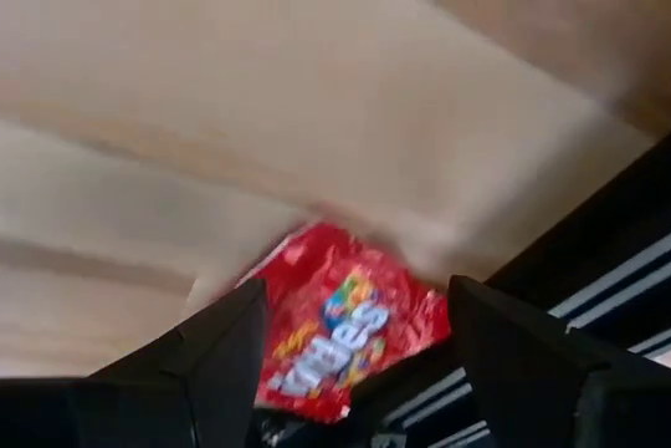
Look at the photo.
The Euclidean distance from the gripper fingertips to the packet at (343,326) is 1.6 centimeters.
